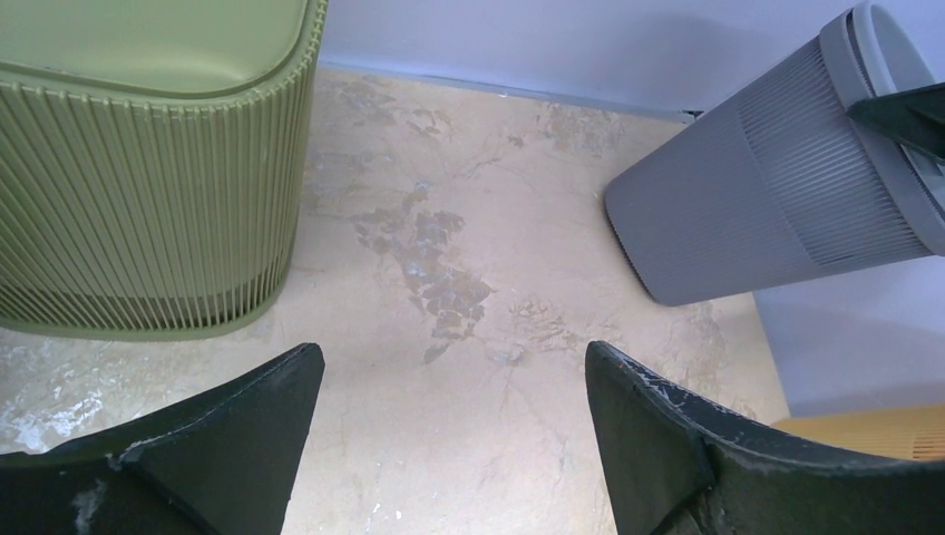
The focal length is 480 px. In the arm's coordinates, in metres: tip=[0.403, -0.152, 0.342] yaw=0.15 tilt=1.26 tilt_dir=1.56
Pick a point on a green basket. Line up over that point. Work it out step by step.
Green basket: pixel (155, 89)
Going straight down, the gripper lands at: (300, 422)
Error right in the picture ≈ -0.098 m
Error up in the picture ≈ 0.079 m
Picture right, in the arm's axes = (cos(yaw), sin(yaw)) = (cos(0.15), sin(0.15)) = (0.989, 0.149)
Picture up, in the arm's axes = (-sin(yaw), cos(yaw)) = (-0.149, 0.989)
Move = error right × picture right + error up × picture up = -0.098 × (0.989, 0.149) + 0.079 × (-0.149, 0.989) = (-0.109, 0.064) m
New position = tip + move = (0.403, -0.152) + (-0.109, 0.064) = (0.294, -0.088) m
Distance to move = √((-0.109)² + 0.064²) = 0.126 m
Already lined up (within 0.02 m)? 0.126 ≥ 0.02, so no
